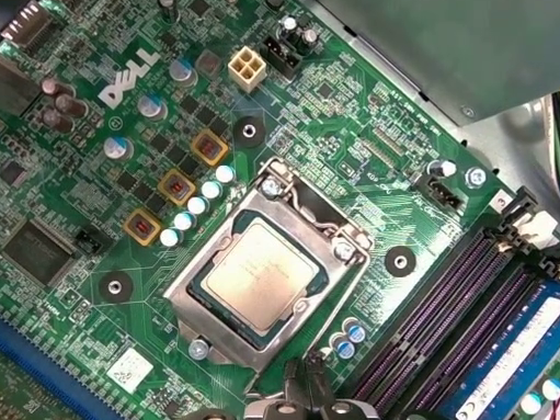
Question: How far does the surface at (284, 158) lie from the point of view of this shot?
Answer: About 16.5 cm.

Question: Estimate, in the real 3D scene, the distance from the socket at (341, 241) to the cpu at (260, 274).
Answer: About 3.3 cm.

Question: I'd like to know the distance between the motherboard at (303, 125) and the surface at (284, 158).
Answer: About 1.5 cm.

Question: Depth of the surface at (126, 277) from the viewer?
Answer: About 16.1 cm.

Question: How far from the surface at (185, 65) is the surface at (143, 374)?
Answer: About 11.4 cm.

